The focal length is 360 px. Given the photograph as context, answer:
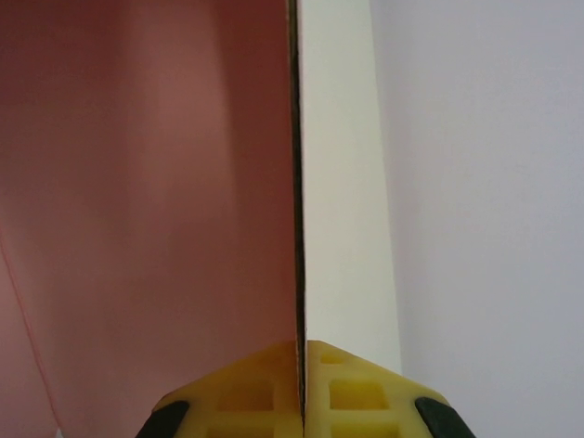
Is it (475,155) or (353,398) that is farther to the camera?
(475,155)

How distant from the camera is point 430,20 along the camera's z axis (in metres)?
0.41

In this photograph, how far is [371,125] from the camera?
44.2 centimetres

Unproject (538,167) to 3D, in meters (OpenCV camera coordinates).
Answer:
(0.279, -0.059, 0.406)

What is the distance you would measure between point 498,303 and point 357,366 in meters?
0.48

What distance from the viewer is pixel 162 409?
62 millimetres

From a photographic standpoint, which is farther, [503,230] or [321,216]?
[503,230]

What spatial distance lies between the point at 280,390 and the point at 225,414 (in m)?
0.01

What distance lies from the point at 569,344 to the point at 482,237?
167mm

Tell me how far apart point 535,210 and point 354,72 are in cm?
26.5

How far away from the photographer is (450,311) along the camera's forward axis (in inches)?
20.11

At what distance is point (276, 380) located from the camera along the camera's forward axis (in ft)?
0.23

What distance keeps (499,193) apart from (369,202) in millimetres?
157

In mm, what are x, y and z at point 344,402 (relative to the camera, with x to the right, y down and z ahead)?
(11, 37, 73)

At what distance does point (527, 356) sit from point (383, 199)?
0.28m

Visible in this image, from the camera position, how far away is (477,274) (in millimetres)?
476

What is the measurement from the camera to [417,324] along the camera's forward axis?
1.783 feet

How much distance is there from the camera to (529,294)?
450mm

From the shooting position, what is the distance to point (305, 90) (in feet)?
1.02

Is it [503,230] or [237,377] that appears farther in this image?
[503,230]

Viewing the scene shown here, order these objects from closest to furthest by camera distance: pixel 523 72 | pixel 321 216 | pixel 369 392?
pixel 369 392 < pixel 321 216 < pixel 523 72

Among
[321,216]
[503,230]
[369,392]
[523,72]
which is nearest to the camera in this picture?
[369,392]

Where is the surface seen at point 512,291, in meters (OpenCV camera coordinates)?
(0.283, 0.094, 0.460)
